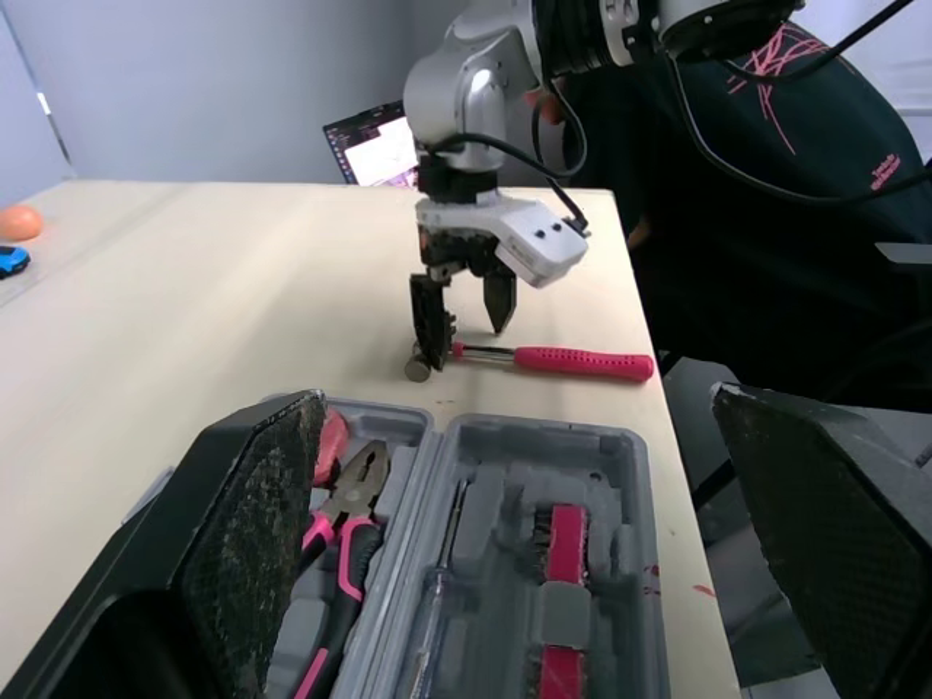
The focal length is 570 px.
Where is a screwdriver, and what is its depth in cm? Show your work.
Location: (558, 360)
Opposite edges: (453, 350), (653, 370)
Apparent size = sqrt((653 - 453)**2 + (370 - 350)**2) = 201 px
Real size ~ 14.4 cm
Distance = focal length * real size / apparent size = 570 * 14.4 / 201 = 40.8 cm
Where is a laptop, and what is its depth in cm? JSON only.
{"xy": [373, 141], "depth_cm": 103.2}
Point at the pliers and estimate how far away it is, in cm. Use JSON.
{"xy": [344, 516], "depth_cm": 29.7}
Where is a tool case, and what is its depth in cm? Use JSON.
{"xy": [526, 466], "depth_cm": 32.9}
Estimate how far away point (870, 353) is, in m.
0.798
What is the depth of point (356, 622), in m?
0.250
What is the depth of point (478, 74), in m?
0.312
